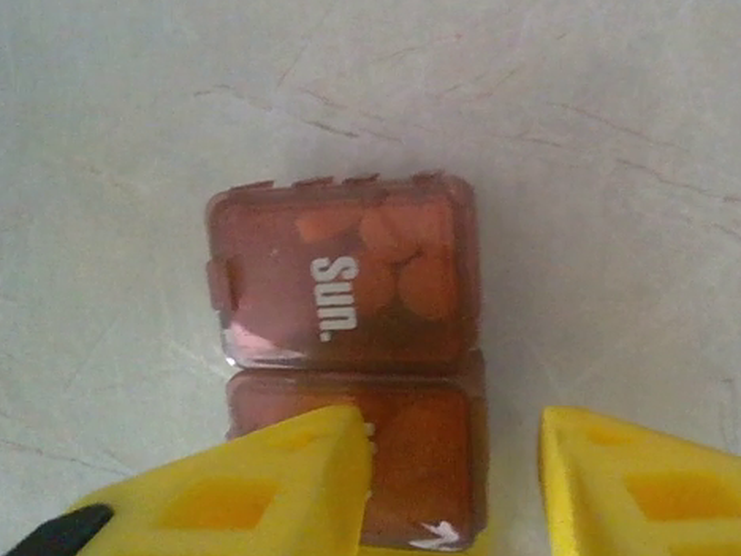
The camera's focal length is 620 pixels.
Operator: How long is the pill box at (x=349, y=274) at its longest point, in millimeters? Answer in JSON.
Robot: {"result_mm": 40}
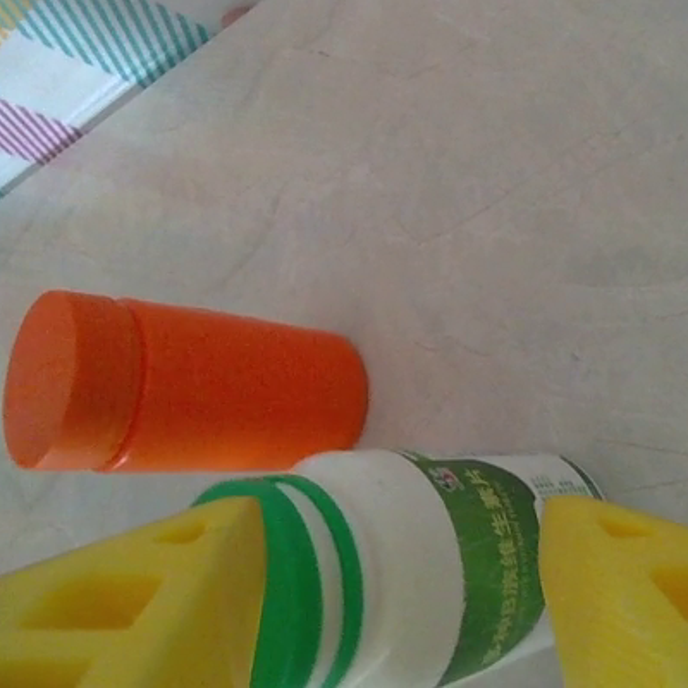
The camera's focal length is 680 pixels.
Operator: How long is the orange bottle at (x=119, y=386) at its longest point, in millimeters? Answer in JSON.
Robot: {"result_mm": 116}
